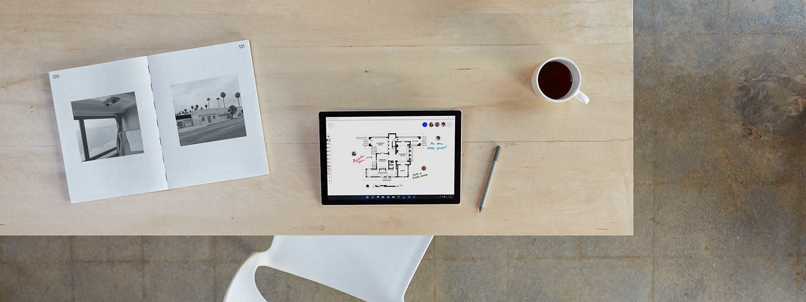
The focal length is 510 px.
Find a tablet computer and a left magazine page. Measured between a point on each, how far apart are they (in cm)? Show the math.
Tablet computer: at (390, 157), depth ≈ 106.3 cm
Left magazine page: at (108, 131), depth ≈ 106.2 cm
Difference across the image ≈ 58.7 cm
Depth difference = 106.3 − 106.2 = 0.1 cm
Distance = √(difference across the image² + depth difference²) = √(58.7² + 0.1²) = 58.7 cm
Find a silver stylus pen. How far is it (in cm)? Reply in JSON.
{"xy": [489, 179], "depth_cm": 108.4}
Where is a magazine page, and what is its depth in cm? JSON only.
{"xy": [209, 115], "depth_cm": 105.4}
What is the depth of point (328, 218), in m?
1.11
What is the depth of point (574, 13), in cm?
106.7
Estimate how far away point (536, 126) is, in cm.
108.6
